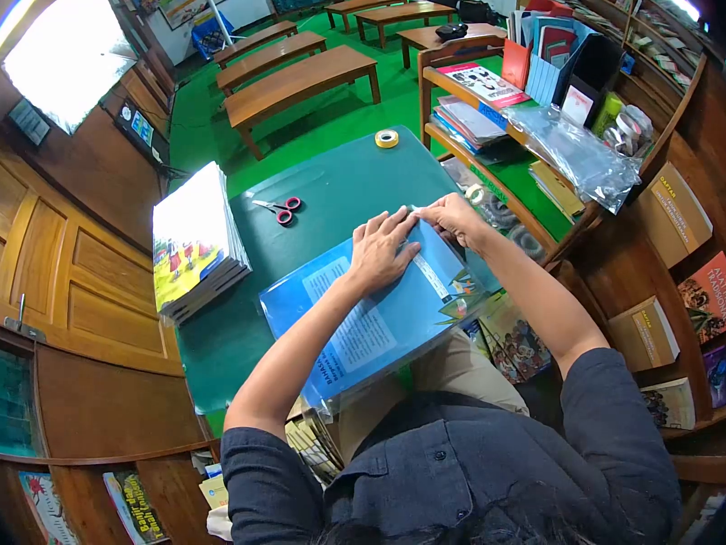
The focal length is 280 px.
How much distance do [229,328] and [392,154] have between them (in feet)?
1.498

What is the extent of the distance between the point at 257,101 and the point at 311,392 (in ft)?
5.314

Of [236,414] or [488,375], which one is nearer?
[236,414]

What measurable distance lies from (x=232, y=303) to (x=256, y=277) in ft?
0.211

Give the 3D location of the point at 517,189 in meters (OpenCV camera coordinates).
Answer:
(0.540, -0.292, 0.837)

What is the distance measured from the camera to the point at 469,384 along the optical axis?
1.582ft

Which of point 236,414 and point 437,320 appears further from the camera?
point 437,320

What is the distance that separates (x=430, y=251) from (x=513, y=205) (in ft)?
1.937

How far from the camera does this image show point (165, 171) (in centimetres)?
140.6

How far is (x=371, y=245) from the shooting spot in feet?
1.314

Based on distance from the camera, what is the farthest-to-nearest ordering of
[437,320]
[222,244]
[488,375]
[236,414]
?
[488,375] > [222,244] > [437,320] > [236,414]

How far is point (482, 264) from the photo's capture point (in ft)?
1.277

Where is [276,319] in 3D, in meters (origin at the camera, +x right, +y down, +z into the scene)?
(-0.132, 0.071, 0.409)

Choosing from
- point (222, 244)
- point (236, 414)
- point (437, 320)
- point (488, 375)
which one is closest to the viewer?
point (236, 414)

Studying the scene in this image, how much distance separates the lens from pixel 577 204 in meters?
0.705

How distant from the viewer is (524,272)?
0.309 m

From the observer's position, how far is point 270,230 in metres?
0.501

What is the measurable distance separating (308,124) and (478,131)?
4.071 ft

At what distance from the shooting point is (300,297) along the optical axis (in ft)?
1.409

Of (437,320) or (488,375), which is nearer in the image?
(437,320)

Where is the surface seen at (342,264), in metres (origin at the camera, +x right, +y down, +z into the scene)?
(-0.033, -0.013, 0.438)

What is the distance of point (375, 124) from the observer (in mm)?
1425

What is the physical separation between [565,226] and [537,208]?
147 millimetres
